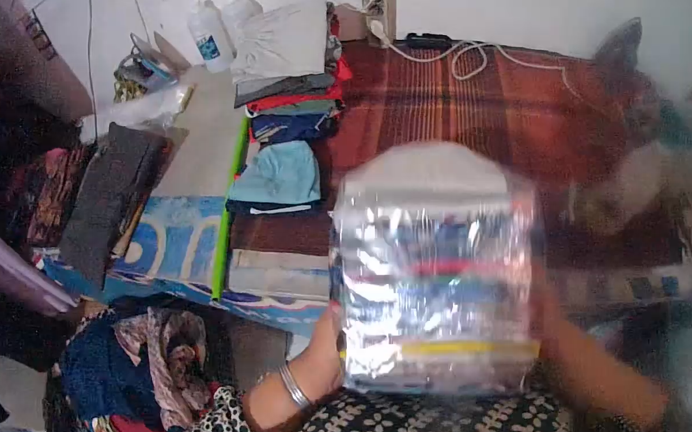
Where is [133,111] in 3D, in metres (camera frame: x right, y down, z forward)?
(-0.645, -0.316, 0.892)

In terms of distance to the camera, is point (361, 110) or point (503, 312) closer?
point (503, 312)

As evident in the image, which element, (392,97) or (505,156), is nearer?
(505,156)

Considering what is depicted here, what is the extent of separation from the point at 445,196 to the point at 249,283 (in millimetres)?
466

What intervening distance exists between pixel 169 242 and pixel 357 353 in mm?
535

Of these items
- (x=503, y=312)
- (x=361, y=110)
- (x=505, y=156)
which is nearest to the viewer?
(x=503, y=312)

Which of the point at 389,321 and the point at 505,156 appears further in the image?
the point at 505,156

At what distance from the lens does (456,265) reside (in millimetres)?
262

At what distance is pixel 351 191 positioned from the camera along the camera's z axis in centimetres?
27.2

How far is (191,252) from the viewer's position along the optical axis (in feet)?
2.117

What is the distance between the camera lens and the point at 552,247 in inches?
20.55

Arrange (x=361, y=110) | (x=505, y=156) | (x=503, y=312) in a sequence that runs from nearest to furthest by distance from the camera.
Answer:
(x=503, y=312)
(x=505, y=156)
(x=361, y=110)

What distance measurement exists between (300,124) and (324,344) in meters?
0.456

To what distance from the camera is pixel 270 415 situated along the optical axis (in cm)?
30.9

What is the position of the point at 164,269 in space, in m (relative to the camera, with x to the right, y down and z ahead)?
(-0.372, 0.099, 0.645)

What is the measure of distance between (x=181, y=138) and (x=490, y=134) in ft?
2.307

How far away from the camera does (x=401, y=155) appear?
0.281 m

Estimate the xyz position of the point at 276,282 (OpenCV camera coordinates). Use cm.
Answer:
(-12.7, 11.8, 62.5)

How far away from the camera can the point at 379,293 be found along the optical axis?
0.280 meters

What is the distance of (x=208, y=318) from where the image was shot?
39.87 inches

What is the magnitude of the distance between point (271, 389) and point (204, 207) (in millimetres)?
470

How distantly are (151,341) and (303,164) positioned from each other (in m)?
0.638

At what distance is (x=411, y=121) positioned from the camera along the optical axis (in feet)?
2.288
